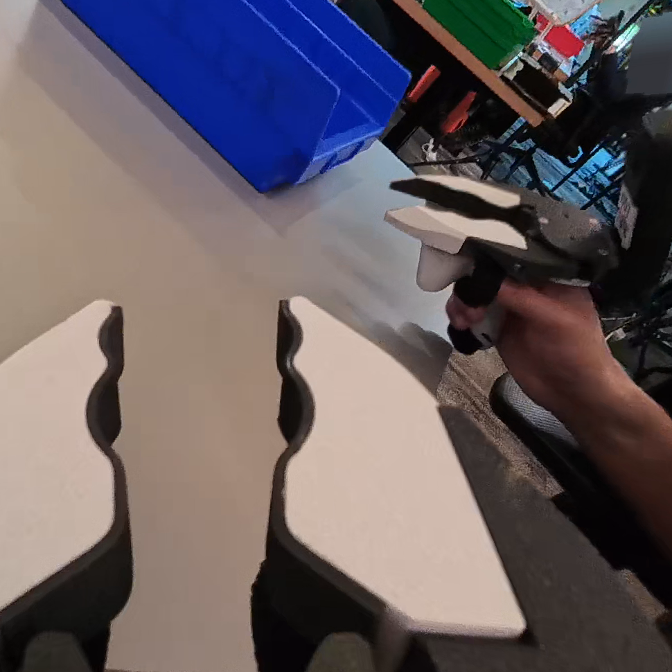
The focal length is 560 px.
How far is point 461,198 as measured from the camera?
1.466ft

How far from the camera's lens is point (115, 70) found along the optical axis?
430 mm

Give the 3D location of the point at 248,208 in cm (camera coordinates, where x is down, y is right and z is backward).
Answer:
(-10.1, -7.3, -43.3)

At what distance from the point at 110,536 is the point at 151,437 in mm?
190

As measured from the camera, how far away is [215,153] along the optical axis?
453mm

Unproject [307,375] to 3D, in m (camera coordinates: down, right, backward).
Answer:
(0.007, -0.006, -0.101)

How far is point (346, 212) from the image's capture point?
1.803 feet

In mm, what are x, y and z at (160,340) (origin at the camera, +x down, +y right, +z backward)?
(2, -96, -285)

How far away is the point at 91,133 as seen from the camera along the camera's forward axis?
35.6 cm

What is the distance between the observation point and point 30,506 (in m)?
0.067

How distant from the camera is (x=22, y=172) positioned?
290 millimetres

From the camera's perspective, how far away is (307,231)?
47.3 cm

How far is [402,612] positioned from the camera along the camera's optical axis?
0.065 m
